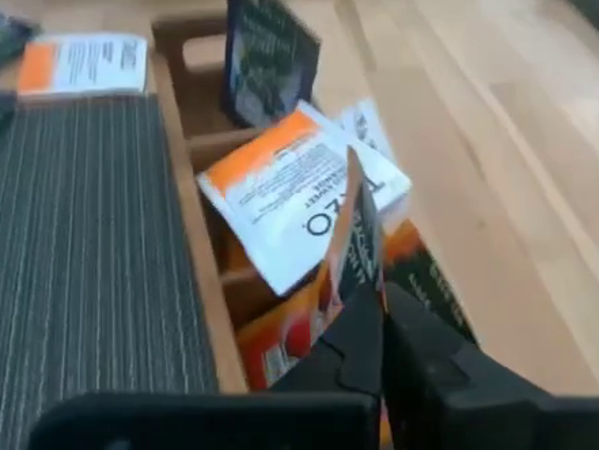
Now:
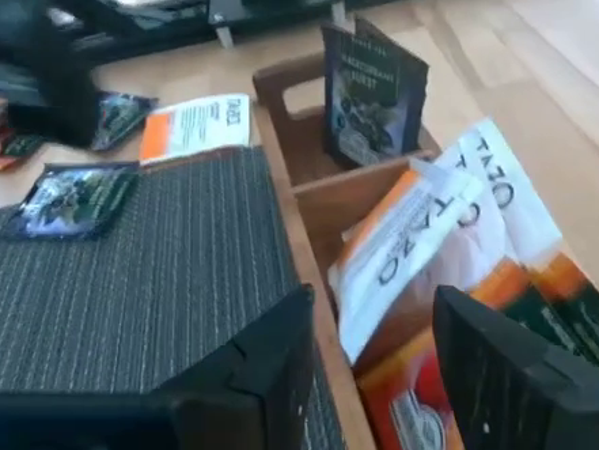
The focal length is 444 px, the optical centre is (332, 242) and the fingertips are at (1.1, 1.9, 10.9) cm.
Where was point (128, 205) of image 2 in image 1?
[0, 141]
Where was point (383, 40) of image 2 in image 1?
[282, 10]
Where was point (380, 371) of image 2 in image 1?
[258, 325]
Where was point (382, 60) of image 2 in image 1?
[280, 29]
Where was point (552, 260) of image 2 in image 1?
[399, 226]
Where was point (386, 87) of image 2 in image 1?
[283, 56]
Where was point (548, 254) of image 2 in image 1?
[398, 221]
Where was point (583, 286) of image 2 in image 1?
[419, 248]
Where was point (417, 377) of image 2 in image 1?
[288, 332]
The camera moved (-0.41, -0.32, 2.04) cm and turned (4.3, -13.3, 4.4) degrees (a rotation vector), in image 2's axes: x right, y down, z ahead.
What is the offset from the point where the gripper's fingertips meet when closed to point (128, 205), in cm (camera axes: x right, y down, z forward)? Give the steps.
Same point in image 1: (0, 141)
Lens distortion: small, but the shift is too small to rely on once the turn is undone
Depth ≈ 28.3 cm
Right of the camera = (x − centre x) × depth / focal length = (128 − 332) × 28.3 / 444 = -13.0 cm
Down from the camera = (y − centre y) × depth / focal length = (205 − 242) × 28.3 / 444 = -2.4 cm
Offset = (right, down, depth) − fingertips = (-13.0, -2.4, 28.3) − (1.1, 1.9, 10.9) = (-14.1, -4.3, 17.4) cm
Would the fingertips close on that exact spot? no
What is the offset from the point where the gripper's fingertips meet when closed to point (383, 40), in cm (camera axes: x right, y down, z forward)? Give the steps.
Same point in image 1: (282, 10)
Lens distortion: small
With the camera's turn undone = (282, 10) rotated by (-4.3, 13.3, -4.4) degrees = (370, 52)
Parallax in x = 370 − 383 = -13 px
Pixels from centre = 370 − 332 = 38 px
Depth = (focal length × move right − pixels from centre × move ahead) / parallax = (444 × (-0.41) − 38 × 2.04) / (-13) = (-182.04 − 77.52) / (-13) = -259.56 / (-13) = 20.0 cm
Right of the camera = (x − centre x) × depth / focal length = (383 − 332) × 20.0 / 444 = 2.3 cm
Down from the camera = (y − centre y) × depth / focal length = (40 − 242) × 20.0 / 444 = -9.1 cm
Offset = (right, down, depth) − fingertips = (2.3, -9.1, 20.0) − (1.1, 1.9, 10.9) = (1.2, -11.0, 9.1) cm
Would the fingertips close on that exact spot? no
